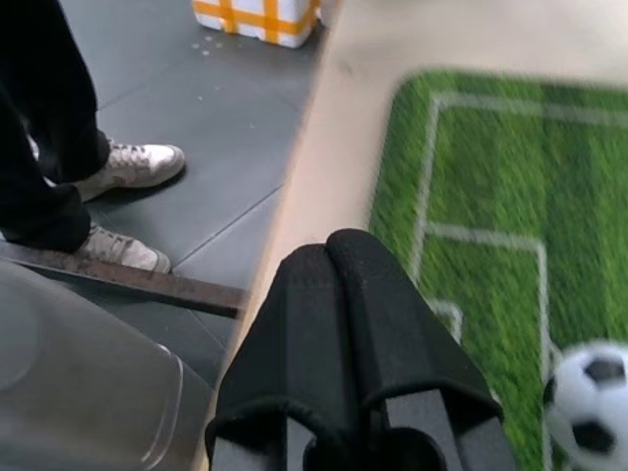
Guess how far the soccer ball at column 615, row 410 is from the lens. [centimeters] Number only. 10.3
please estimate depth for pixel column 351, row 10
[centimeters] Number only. 19.5
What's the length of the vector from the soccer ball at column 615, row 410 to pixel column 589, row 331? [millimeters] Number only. 28
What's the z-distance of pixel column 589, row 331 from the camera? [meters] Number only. 0.127
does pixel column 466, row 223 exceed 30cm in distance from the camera no
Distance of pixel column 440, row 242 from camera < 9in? yes
